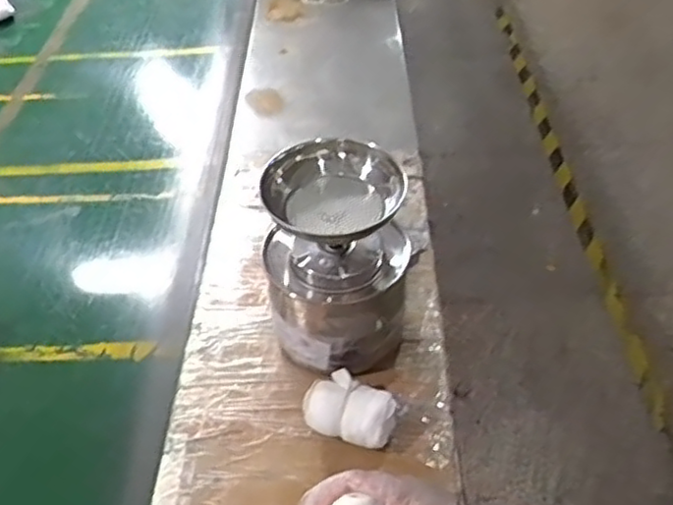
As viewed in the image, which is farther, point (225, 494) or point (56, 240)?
point (56, 240)

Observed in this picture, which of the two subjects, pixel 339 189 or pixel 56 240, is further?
pixel 56 240

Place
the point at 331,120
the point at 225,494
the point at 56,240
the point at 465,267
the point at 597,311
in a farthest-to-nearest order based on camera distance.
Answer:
the point at 465,267, the point at 597,311, the point at 331,120, the point at 56,240, the point at 225,494

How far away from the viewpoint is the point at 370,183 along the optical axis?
2.127 ft

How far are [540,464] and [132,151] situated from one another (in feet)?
3.31

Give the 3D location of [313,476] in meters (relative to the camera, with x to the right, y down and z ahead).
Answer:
(-0.020, 0.199, 0.623)

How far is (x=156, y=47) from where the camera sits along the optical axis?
1363mm

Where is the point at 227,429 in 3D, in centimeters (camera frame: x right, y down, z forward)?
(-10.3, 16.7, 66.0)

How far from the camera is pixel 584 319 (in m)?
1.69

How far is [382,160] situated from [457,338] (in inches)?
45.96

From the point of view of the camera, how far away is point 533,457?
1444mm

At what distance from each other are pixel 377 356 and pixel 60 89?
0.94 meters

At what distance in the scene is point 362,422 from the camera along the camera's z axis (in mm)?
618

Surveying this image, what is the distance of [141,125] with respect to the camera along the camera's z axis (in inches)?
44.80

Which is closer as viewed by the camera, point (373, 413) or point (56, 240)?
point (373, 413)

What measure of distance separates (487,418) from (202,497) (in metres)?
1.03

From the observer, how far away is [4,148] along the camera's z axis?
1251 millimetres

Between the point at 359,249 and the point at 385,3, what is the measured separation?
0.99 metres

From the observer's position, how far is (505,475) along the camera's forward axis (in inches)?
55.93

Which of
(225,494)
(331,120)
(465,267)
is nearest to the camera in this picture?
(225,494)

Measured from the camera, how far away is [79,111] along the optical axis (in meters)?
1.19

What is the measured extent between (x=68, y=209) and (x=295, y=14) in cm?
66.0

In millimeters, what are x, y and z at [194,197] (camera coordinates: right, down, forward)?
(-204, -78, 1002)
